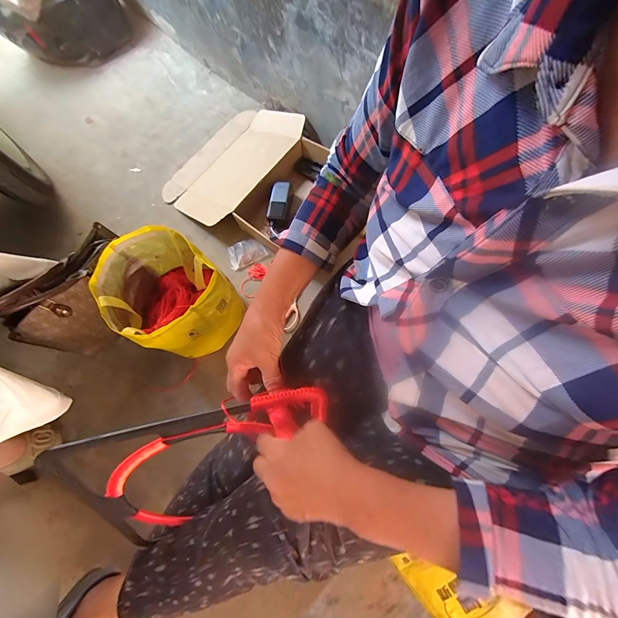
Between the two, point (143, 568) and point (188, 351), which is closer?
point (143, 568)

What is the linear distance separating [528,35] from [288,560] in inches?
19.94

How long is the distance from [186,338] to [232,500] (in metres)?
0.354

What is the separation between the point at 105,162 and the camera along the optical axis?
3.472 feet

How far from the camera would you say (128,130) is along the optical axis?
42.58 inches

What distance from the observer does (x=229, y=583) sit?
16.01 inches

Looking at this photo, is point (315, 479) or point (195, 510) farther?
point (195, 510)

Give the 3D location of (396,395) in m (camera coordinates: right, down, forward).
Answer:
(0.091, 0.091, 0.312)

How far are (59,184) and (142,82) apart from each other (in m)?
0.507

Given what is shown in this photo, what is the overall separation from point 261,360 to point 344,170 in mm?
259

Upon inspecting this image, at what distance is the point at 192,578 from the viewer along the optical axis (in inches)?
16.54

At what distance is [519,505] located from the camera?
0.253m

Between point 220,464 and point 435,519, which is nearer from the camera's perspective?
point 435,519

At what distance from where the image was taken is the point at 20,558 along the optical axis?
63.3 cm

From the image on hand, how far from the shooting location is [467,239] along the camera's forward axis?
0.217 meters

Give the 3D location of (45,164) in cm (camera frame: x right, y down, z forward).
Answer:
(-88.2, -48.2, 100.2)

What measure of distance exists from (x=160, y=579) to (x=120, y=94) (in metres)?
1.484

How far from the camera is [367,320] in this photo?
364 millimetres

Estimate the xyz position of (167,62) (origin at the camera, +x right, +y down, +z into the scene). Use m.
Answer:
(-0.529, -0.921, 1.122)

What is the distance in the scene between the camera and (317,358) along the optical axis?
1.294 feet

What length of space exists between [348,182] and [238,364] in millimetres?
270

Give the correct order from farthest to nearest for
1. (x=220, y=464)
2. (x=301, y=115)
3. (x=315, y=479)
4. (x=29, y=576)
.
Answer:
(x=301, y=115), (x=29, y=576), (x=220, y=464), (x=315, y=479)

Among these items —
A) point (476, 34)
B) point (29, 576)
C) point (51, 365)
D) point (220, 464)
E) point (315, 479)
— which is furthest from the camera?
point (51, 365)
